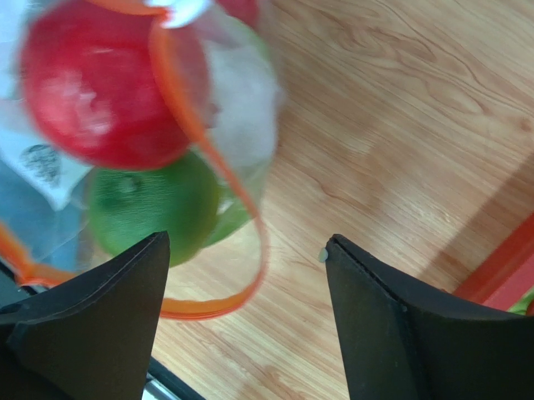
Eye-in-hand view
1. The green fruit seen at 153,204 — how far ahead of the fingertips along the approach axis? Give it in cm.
3.8 centimeters
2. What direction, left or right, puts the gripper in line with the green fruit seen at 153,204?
left
